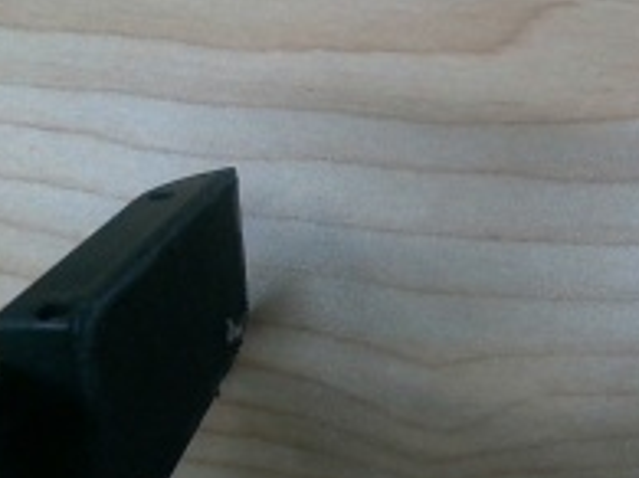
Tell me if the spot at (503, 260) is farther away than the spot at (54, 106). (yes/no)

No

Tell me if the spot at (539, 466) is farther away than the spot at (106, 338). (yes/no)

Yes

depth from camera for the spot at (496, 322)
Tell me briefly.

The scene depth at the spot at (496, 322) is 10.5 cm.

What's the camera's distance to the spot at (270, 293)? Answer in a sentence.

From the lens, the spot at (270, 293) is about 11.4 cm away.

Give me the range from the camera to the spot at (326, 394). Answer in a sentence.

The picture puts the spot at (326, 394) at a depth of 10.6 cm.

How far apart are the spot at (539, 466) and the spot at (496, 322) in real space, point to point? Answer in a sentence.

The actual distance between the spot at (539, 466) and the spot at (496, 322) is close to 2.1 cm.

